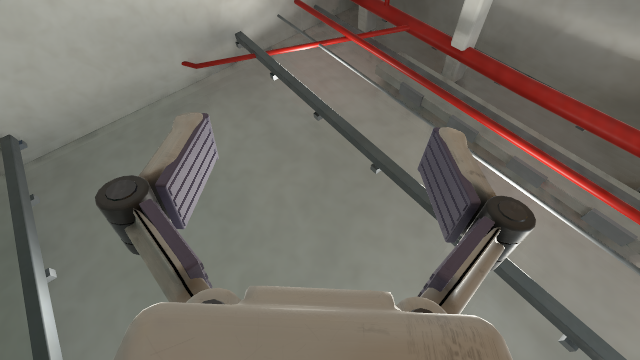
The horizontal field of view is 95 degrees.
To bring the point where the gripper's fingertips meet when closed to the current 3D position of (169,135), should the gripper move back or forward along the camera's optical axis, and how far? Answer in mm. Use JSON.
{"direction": "back", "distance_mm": 22}

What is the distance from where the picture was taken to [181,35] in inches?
215.95

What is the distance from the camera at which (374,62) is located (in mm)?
6200

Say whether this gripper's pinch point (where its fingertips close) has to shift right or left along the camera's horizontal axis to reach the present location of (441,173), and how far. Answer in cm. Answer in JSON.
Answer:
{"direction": "right", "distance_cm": 4.8}

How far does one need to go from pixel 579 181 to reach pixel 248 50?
5795 millimetres

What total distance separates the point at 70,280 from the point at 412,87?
6.02 m

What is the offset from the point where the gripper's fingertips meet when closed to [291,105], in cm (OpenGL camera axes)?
(-54.9, 141.6, -551.7)

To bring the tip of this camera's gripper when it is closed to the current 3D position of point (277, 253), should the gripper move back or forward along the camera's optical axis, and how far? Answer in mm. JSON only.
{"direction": "forward", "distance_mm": 3913}

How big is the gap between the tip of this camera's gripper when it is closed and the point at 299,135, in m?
5.15

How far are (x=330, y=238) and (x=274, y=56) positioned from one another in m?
4.49

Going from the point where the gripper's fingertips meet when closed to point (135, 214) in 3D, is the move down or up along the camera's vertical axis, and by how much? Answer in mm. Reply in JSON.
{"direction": "down", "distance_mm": 28}

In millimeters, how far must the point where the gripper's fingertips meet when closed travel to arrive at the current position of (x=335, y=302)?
86

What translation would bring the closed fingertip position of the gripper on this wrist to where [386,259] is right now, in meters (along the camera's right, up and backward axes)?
(0.883, -1.074, -3.764)

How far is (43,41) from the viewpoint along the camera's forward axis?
4.38m

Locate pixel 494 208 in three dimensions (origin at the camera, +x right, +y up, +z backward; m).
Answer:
(0.056, -0.009, -0.094)

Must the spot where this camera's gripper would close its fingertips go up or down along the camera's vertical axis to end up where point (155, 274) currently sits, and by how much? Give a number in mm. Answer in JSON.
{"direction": "down", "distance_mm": 44}

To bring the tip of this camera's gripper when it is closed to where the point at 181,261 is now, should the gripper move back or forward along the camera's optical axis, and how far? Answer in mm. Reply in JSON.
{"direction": "back", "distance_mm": 60}

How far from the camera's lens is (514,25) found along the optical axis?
16.874 ft

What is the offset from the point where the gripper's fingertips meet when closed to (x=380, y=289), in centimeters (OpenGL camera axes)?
(76.2, -139.7, -356.2)

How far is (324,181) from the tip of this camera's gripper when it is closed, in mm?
4509
